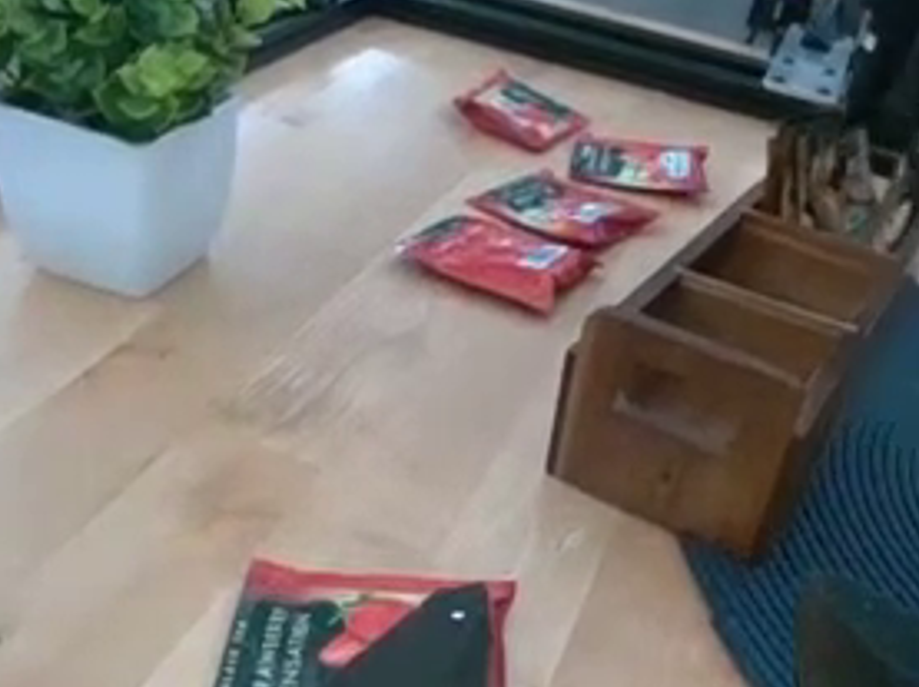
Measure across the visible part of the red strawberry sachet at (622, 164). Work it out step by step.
Real size ~ 7.6 cm
Opposite edges: (571, 161), (704, 170)
Apparent size = sqrt((704 - 571)**2 + (170 - 161)**2) = 133 px
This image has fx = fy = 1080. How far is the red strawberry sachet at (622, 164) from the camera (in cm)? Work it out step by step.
Depth = focal length * real size / apparent size = 1080 * 7.6 / 133 = 61.7 cm
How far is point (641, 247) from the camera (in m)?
0.525
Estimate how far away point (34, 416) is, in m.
0.350
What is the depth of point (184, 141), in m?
0.381
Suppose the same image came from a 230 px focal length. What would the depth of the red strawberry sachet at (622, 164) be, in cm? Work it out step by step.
Depth = focal length * real size / apparent size = 230 * 7.6 / 133 = 13.1 cm
